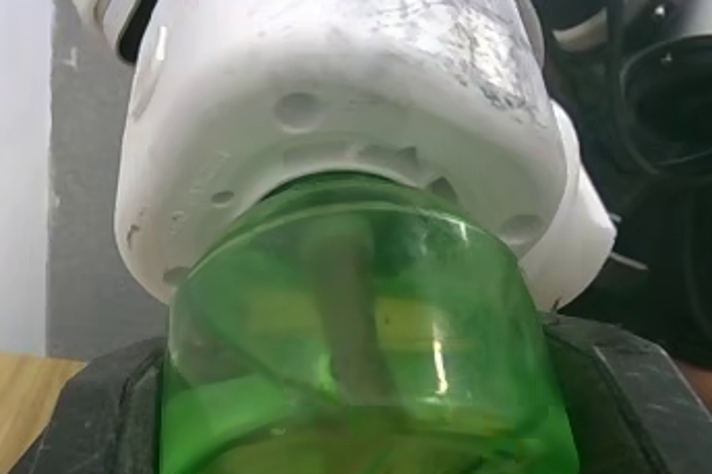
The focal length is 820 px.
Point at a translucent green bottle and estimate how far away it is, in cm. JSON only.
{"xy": [363, 425], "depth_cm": 7.1}
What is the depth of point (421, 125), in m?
0.09
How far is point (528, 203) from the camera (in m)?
0.10
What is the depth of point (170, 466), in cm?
7.6
